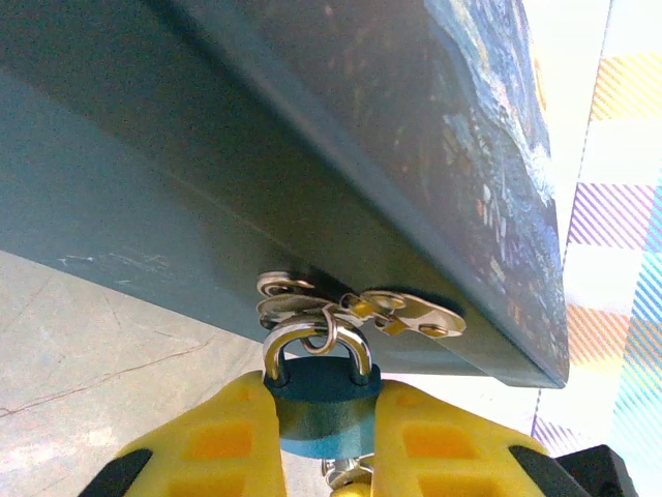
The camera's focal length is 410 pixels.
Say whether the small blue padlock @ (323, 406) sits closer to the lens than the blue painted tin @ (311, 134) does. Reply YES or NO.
NO

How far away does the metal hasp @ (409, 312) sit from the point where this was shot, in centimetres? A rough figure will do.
Somewhere near 7 centimetres.

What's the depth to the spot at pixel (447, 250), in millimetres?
Around 60 millimetres.

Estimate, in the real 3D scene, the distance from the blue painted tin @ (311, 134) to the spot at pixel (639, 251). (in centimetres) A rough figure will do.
Looks like 65 centimetres.

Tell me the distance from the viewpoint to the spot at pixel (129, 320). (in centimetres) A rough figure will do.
About 13 centimetres from the camera.

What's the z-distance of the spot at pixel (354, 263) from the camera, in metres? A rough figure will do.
The depth is 0.06 metres.

